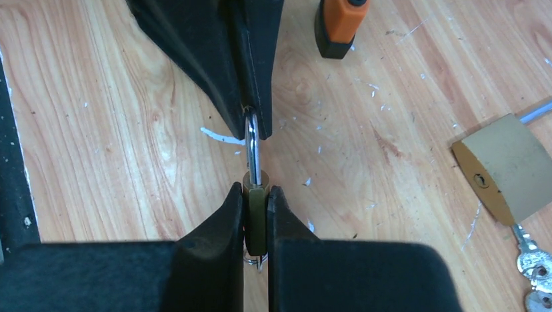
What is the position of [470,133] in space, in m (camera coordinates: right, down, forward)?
(0.130, -0.015, 0.192)

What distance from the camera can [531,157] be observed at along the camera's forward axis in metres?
0.17

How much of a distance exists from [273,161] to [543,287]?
0.570ft

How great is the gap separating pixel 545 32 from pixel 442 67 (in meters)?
0.10

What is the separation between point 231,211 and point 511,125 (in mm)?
185

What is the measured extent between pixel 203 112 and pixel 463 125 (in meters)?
0.17

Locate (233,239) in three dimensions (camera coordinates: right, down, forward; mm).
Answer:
(-12, 23, 79)

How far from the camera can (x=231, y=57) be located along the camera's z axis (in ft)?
0.36

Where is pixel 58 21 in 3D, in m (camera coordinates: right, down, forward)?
(-0.137, -0.085, 0.176)

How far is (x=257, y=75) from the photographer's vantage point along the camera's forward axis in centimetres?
11.9

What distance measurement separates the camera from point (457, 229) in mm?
175

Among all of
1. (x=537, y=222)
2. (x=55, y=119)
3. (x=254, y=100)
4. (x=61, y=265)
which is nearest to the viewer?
(x=61, y=265)

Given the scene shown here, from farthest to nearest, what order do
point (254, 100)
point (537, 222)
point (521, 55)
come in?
point (521, 55)
point (537, 222)
point (254, 100)

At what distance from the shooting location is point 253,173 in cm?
12.9

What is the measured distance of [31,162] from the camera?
155 mm

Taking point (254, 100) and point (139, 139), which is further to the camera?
point (139, 139)

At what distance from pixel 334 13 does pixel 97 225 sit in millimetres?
177

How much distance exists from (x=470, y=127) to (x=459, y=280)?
9.8 cm

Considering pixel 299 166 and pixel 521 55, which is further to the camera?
pixel 521 55

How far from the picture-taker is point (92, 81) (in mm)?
170

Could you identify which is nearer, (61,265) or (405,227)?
(61,265)

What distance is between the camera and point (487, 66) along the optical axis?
20.6 cm

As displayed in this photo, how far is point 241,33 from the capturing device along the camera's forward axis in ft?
0.34
